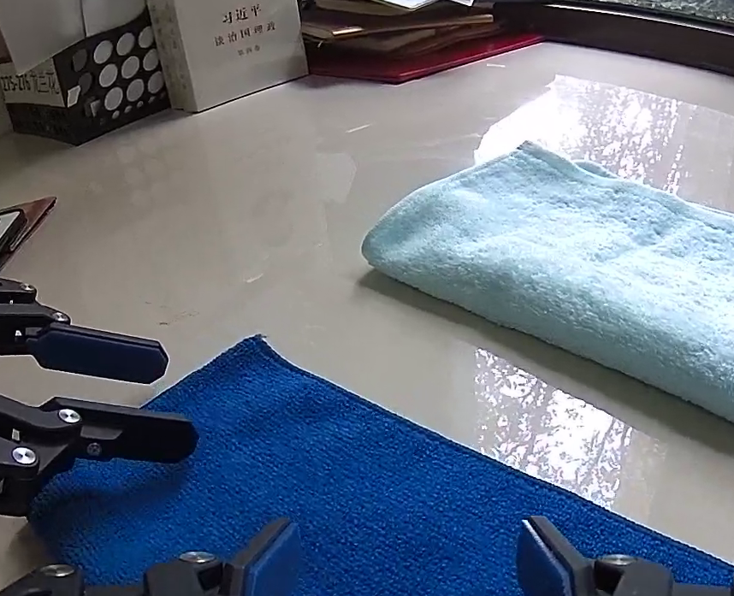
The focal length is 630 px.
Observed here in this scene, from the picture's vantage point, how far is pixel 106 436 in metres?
0.193

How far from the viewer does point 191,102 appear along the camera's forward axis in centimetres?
67.3

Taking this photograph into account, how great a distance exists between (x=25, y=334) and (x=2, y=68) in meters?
0.719

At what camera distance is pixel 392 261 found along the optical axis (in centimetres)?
31.1

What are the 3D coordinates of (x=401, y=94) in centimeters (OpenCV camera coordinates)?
(3.3, -20.7, 62.7)

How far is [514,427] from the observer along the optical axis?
0.745 feet

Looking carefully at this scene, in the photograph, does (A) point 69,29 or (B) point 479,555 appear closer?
(B) point 479,555

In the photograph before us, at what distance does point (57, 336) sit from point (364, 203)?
225 millimetres

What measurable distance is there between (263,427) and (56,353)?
0.291 ft

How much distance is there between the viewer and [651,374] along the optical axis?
0.226 meters

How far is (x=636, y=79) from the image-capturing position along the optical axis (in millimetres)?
643

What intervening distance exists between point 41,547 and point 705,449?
0.811ft

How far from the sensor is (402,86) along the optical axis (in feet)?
2.156

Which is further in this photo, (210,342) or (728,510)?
(210,342)

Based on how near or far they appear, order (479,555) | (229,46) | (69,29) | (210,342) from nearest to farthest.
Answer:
(479,555), (210,342), (69,29), (229,46)

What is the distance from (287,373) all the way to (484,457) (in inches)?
3.58

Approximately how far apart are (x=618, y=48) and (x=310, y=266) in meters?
0.637

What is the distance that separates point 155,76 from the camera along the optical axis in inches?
27.32

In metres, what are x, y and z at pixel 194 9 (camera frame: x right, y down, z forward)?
(-0.187, -0.315, 0.628)

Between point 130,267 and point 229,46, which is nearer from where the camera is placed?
point 130,267

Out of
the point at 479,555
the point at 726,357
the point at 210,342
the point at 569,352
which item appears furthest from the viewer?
the point at 210,342

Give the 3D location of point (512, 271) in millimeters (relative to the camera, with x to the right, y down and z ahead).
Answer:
(62, -12, 272)

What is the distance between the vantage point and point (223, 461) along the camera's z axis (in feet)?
0.727
